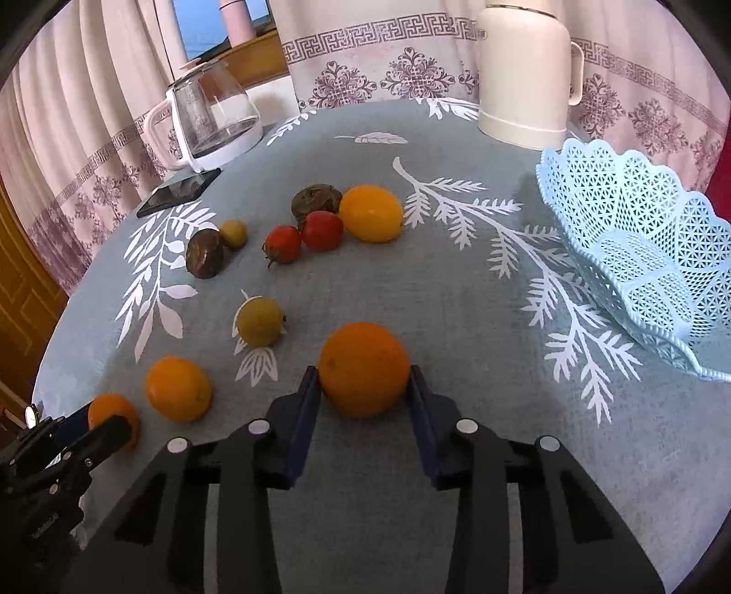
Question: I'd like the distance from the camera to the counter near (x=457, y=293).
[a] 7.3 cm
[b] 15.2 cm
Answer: [b] 15.2 cm

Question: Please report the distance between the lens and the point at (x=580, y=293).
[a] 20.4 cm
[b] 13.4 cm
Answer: [b] 13.4 cm

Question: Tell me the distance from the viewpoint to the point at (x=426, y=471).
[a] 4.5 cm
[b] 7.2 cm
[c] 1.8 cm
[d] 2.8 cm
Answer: [b] 7.2 cm

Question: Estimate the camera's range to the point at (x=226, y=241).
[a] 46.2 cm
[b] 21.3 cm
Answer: [b] 21.3 cm

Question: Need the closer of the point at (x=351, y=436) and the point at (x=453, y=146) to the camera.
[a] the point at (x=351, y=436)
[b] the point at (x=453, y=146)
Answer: [a] the point at (x=351, y=436)

